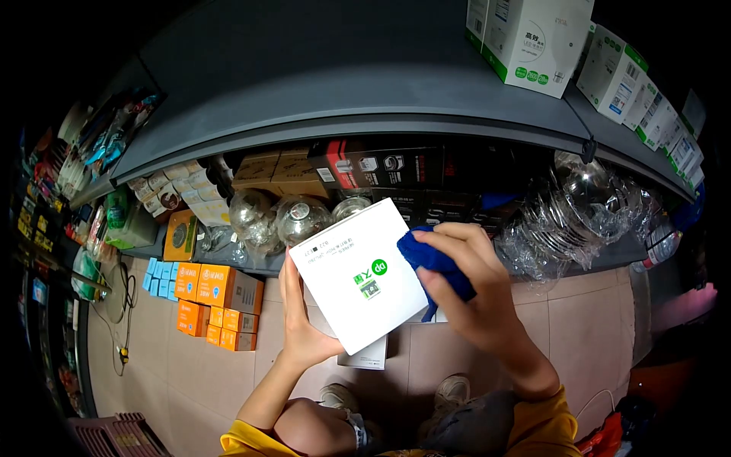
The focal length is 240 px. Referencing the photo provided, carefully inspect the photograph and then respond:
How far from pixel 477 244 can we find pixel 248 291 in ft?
2.197

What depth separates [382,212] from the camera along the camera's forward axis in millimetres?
212

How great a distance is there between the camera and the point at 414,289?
19.9cm

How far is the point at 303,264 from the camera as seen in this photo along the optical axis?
18.8cm

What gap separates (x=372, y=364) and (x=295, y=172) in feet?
1.529

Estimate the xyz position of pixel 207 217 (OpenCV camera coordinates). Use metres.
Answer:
(-0.500, -0.036, 0.619)

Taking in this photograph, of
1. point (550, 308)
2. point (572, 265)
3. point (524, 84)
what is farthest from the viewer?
point (550, 308)

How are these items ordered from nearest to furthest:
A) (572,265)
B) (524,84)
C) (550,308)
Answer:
(524,84), (572,265), (550,308)

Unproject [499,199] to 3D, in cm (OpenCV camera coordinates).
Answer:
(23.3, -5.2, 36.2)

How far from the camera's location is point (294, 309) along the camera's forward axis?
221 mm

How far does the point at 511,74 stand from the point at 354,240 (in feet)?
0.936

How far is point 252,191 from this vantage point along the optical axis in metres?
0.530

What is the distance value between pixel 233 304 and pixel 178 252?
0.323m

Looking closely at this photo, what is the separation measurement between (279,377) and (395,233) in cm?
22.0

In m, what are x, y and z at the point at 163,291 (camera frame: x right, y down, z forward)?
(-0.698, 0.215, 0.560)

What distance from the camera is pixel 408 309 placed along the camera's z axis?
19.5 centimetres

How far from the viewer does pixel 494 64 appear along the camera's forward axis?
23.2cm

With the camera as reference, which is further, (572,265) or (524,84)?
(572,265)

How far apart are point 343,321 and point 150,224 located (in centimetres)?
104.7

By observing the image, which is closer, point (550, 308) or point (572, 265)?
point (572, 265)

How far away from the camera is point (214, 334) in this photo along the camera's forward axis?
0.558 m

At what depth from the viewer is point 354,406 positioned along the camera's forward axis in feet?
1.658
